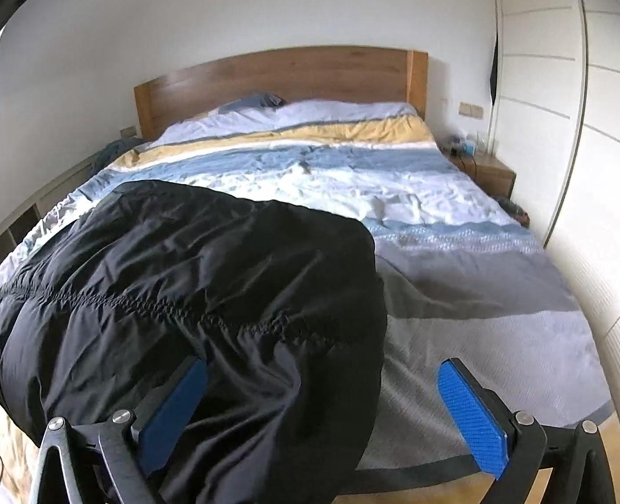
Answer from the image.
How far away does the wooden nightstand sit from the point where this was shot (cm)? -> 119.0 cm.
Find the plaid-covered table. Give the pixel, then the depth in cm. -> Plaid-covered table not found.
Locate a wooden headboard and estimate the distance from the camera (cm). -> <281, 79>, 133.6 cm
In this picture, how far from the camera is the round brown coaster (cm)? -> Not in the image.
